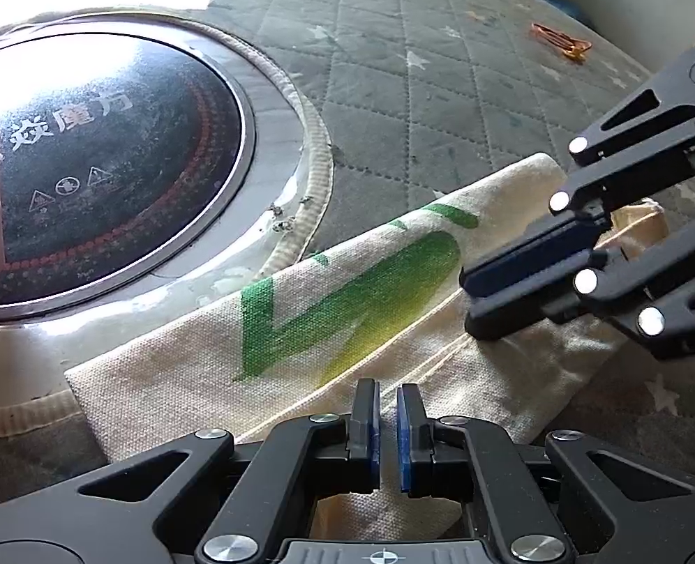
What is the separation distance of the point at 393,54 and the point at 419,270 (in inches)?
8.47

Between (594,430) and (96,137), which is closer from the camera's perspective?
(594,430)

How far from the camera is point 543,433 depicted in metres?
0.184

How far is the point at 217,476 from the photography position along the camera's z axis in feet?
0.285

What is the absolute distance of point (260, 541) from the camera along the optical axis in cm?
6.2

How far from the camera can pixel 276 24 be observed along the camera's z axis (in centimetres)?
35.0

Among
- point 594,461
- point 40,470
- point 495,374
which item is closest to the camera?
point 594,461

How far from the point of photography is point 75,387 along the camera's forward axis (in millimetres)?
144

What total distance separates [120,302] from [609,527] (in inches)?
7.08

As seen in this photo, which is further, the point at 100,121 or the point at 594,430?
the point at 100,121

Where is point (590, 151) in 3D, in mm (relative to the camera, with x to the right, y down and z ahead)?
(93, -50, 180)

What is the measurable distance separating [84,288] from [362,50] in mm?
257

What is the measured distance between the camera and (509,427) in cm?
17.2

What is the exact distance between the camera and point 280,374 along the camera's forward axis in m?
0.174

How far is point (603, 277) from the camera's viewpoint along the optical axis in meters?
0.146

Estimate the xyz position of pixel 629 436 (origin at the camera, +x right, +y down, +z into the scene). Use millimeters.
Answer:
(120, 67, 194)

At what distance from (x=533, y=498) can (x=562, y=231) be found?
0.412 feet

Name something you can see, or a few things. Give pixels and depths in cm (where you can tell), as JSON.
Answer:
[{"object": "shopping bag", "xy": [317, 304], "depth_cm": 19.0}, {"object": "quilted cover", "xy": [422, 60], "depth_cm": 35.7}, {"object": "orange clip", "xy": [562, 42], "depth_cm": 46.1}, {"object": "round black induction hob", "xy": [108, 178], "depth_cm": 22.6}, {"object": "loose handle strap", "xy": [638, 227]}]
